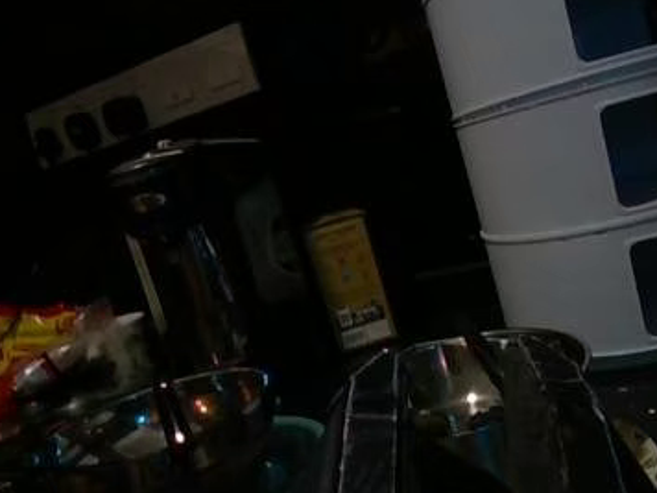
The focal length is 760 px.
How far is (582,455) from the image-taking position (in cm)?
7.3

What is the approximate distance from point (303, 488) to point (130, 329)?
889mm

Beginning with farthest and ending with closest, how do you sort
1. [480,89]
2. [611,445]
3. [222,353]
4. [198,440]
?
[222,353]
[480,89]
[198,440]
[611,445]

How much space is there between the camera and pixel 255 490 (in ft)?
1.618

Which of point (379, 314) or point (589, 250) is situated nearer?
point (589, 250)

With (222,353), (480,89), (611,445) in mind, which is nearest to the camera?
(611,445)

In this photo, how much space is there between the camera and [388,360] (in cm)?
9.7

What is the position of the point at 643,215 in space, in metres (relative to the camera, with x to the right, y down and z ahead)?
(0.226, -0.023, 0.521)

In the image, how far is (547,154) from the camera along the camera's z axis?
21.35 inches

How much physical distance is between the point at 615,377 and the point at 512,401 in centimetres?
49.5

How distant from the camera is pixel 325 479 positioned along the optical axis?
0.246ft

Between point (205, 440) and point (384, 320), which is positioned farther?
point (384, 320)

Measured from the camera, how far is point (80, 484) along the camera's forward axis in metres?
0.449

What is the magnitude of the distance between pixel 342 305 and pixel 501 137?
12.00 inches

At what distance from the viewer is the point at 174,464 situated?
45.6cm

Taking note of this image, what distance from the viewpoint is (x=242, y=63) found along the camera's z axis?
927 millimetres

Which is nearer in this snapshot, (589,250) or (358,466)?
(358,466)

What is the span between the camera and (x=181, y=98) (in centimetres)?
97.3

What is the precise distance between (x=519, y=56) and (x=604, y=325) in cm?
20.9

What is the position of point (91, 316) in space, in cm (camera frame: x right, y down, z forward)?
(-27.9, 8.4, 92.2)

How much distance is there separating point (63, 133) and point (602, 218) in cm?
78.8

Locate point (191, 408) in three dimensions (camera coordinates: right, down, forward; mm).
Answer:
(-99, 119, 556)

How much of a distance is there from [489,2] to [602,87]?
4.02 inches
